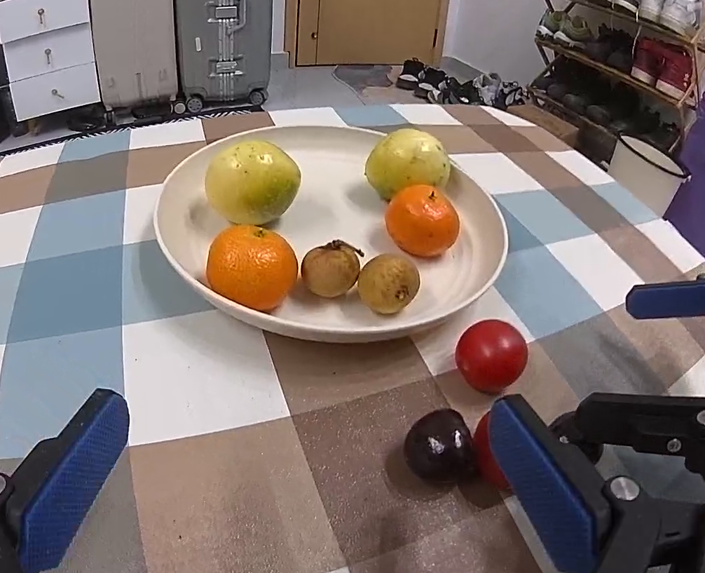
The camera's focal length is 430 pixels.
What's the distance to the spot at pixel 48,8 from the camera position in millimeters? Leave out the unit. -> 923
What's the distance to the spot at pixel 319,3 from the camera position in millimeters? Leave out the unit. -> 1763
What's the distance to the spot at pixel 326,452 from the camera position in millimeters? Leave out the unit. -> 156
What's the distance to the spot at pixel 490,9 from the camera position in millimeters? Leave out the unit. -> 1818
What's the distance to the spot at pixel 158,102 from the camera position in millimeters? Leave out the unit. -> 1360
